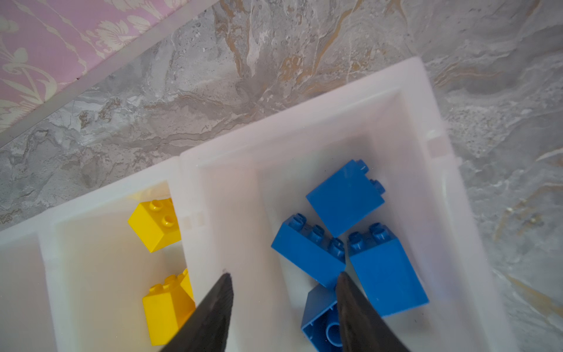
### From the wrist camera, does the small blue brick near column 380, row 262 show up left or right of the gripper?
right

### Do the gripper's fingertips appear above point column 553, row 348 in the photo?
yes

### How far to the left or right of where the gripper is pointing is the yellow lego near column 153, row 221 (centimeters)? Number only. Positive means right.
-9.5

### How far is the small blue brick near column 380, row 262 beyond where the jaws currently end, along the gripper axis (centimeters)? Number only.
2.3

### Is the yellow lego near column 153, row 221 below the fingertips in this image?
no

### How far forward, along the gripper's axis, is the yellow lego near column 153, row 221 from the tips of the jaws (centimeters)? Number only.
5.5

